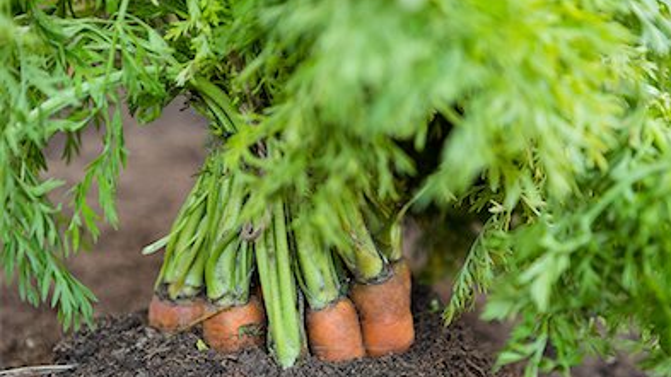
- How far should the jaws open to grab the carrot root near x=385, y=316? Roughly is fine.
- The carrot root near x=385, y=316: about 0.03 m.
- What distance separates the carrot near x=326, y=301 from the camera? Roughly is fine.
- I'd say 0.90 m.
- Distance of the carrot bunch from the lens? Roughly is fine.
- The camera is 0.89 m from the carrot bunch.
